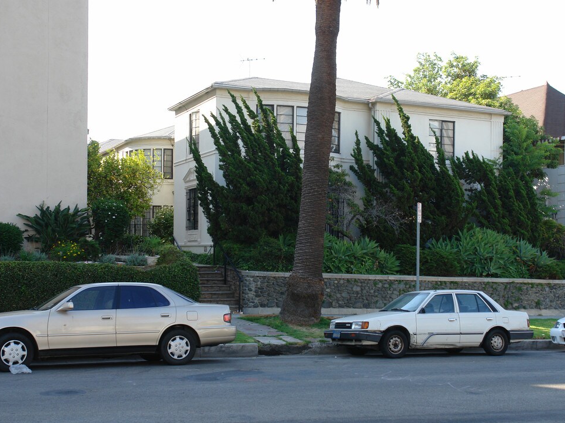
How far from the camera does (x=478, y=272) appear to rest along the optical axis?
23764 mm

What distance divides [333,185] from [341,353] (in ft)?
36.0

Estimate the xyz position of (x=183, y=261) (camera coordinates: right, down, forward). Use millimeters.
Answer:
(-2649, 1337, 18846)

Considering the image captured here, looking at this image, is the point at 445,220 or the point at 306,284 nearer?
the point at 306,284

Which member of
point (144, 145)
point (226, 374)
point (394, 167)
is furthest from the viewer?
point (144, 145)

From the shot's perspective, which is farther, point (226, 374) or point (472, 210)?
point (472, 210)

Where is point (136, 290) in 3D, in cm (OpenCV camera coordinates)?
(-251, 136, 1209)

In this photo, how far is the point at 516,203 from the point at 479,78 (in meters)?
17.9

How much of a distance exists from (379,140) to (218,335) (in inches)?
619

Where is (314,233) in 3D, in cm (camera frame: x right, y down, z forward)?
(78, 53, 1691)

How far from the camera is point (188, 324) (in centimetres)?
1206

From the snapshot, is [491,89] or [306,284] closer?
[306,284]

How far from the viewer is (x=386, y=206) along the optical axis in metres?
24.8

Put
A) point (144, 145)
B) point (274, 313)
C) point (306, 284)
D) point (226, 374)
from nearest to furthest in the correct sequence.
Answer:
point (226, 374), point (306, 284), point (274, 313), point (144, 145)

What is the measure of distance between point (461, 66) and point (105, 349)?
3642cm

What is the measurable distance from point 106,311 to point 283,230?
39.3 ft

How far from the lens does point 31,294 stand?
54.3ft

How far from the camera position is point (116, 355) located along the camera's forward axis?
1174 centimetres

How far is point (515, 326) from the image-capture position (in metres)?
14.5

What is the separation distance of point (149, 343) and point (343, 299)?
33.9ft

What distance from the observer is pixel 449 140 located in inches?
1124

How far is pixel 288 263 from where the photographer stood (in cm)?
2147

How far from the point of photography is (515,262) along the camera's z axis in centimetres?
2460
